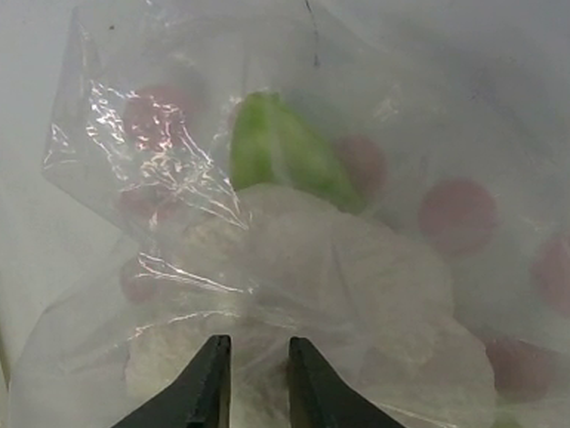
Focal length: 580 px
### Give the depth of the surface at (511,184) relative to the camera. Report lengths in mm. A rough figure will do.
184 mm

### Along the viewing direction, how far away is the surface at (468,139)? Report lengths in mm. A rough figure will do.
188 mm

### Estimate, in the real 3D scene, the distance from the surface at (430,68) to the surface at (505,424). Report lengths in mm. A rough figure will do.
120 mm

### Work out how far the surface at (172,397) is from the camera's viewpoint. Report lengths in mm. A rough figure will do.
97 mm

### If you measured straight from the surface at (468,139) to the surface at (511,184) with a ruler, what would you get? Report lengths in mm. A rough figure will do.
19 mm

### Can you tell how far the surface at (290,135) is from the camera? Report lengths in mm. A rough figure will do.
210 mm

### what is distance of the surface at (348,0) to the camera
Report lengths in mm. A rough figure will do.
197 mm

